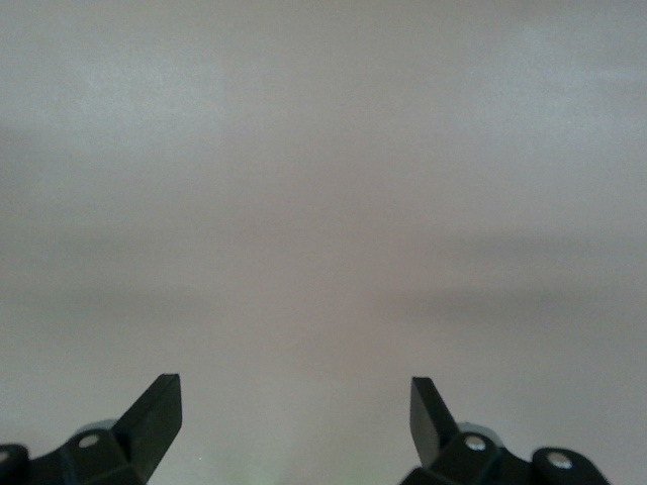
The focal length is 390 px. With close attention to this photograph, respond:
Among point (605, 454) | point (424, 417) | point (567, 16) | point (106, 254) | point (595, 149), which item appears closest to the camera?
point (424, 417)

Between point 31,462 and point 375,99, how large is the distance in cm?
47.0

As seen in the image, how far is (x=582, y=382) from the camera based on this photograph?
1.841 ft

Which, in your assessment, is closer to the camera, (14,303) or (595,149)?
(595,149)

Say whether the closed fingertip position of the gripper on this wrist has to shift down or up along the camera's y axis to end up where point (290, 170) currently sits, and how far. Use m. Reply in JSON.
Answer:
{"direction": "up", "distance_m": 0.155}

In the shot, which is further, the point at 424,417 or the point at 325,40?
the point at 325,40

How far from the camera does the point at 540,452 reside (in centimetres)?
10.0

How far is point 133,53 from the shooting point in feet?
1.58

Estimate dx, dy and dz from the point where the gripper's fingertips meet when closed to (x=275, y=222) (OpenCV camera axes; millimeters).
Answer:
(-57, -88, 358)

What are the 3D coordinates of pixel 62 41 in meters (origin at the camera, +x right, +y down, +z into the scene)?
(-0.327, -0.251, 0.480)

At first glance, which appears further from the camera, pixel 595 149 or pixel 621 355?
pixel 621 355

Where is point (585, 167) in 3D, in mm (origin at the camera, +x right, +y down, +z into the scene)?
(331, -98, 495)

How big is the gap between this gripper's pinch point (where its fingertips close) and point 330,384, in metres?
0.43

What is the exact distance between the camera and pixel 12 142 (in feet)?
1.67

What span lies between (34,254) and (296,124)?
0.41 meters

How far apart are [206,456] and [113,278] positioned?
12.26 inches

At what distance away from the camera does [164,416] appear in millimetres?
135

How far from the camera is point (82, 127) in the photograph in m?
0.50

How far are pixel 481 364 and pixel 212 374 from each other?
0.39 meters

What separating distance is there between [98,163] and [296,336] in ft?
1.16

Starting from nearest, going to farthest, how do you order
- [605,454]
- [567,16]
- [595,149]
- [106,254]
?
1. [567,16]
2. [595,149]
3. [106,254]
4. [605,454]

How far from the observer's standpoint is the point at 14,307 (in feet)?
1.84

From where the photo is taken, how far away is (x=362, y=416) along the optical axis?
1.915 ft

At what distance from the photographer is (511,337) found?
1.801ft

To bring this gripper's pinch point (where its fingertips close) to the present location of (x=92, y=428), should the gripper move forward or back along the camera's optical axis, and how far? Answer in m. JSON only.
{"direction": "back", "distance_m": 0.052}

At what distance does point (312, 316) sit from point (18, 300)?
0.42m

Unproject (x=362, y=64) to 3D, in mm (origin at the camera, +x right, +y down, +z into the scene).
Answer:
(44, -220, 475)
